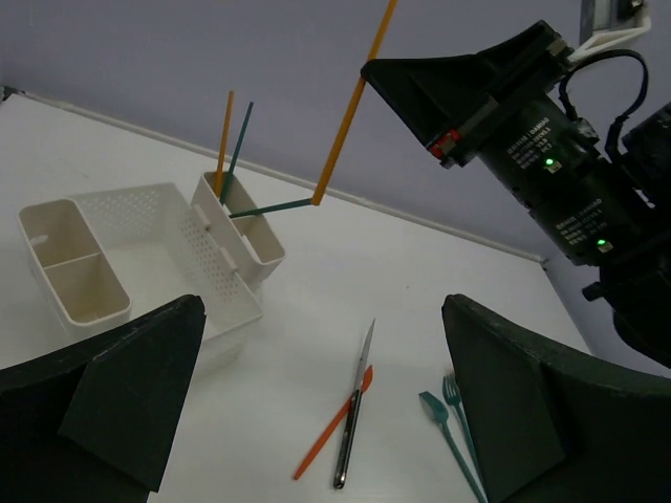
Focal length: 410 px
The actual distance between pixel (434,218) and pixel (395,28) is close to 416 mm.
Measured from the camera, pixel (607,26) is 240 mm away.
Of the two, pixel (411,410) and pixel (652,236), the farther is pixel (411,410).
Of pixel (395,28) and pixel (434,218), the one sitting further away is pixel (434,218).
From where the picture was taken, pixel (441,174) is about 817 mm away.
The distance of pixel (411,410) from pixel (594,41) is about 453 mm.
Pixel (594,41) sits 238 mm from the camera.
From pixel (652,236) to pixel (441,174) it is 601 mm.
